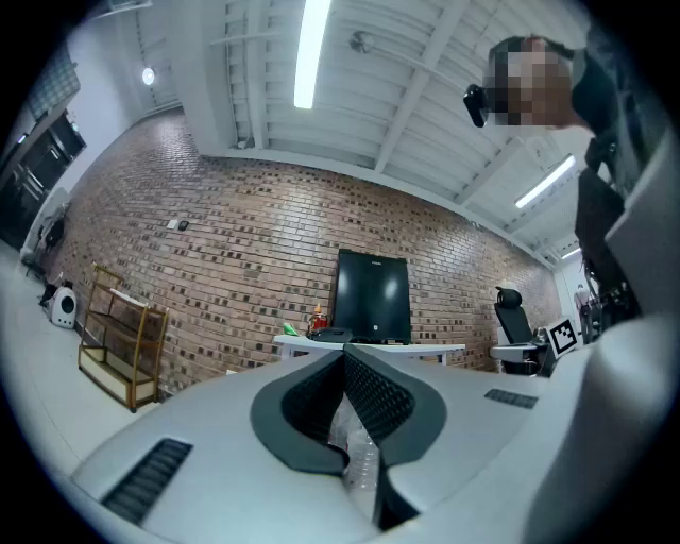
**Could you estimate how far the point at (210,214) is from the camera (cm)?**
114 centimeters or so.

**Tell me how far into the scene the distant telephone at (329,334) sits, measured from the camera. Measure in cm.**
The distant telephone at (329,334) sits about 57 centimeters away.

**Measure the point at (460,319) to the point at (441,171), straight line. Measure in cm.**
Estimated: 194 centimeters.

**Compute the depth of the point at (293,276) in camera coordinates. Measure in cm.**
It's about 113 centimeters away.

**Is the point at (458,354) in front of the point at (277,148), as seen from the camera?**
Yes.

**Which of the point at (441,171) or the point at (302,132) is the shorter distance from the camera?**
It looks like the point at (302,132) is nearer.

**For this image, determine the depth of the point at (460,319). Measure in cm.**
Looks like 132 centimeters.

